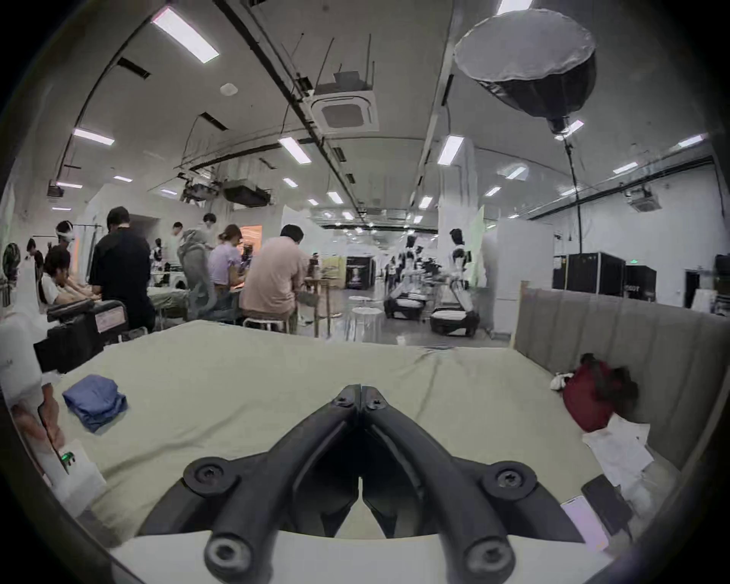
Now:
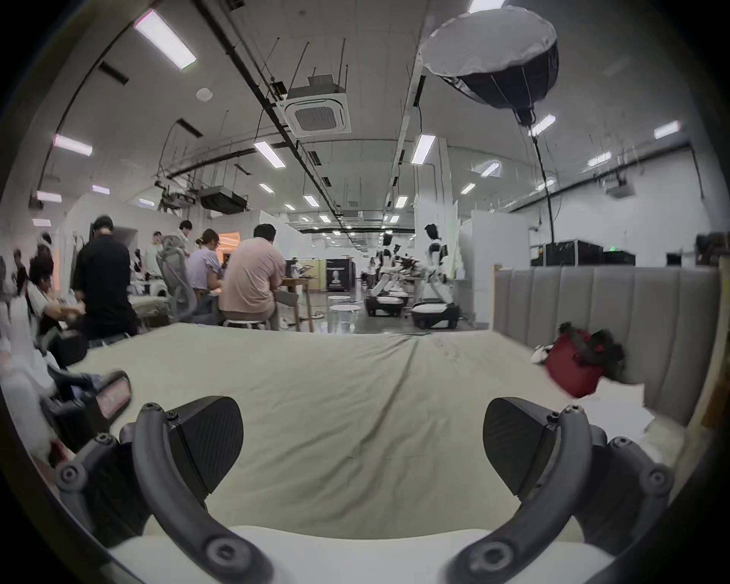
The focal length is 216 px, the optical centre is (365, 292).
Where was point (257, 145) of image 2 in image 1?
[282, 140]
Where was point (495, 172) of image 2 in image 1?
[521, 175]
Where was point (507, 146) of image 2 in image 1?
[535, 150]
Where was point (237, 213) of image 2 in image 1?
[260, 207]
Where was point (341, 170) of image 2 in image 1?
[366, 167]
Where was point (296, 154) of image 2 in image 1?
[322, 151]
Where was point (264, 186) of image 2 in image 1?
[288, 180]
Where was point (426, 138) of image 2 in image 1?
[454, 139]
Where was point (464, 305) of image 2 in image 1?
[483, 313]
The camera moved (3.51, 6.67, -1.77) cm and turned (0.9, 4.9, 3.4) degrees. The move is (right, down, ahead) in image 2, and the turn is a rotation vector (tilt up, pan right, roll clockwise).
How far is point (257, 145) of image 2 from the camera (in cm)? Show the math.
In image 1: (282, 140)
Lens distortion: too large to triangulate
Depth by eye ≈ 327.2 cm
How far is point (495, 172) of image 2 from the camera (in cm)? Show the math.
In image 1: (521, 175)
Lens distortion: too large to triangulate
Depth by eye ≈ 578.3 cm
